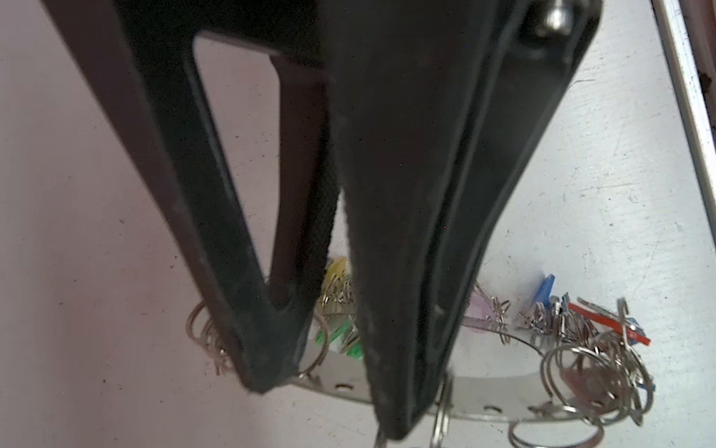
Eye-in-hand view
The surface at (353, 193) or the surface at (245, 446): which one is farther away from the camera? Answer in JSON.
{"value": "surface at (245, 446)"}
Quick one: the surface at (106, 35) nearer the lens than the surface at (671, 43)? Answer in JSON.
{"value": true}
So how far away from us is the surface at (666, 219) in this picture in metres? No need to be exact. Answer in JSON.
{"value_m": 0.26}
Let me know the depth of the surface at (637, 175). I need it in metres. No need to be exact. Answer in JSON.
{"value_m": 0.27}
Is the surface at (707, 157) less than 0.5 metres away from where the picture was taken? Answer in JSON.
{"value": true}
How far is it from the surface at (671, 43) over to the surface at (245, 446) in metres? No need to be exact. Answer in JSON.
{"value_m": 0.35}
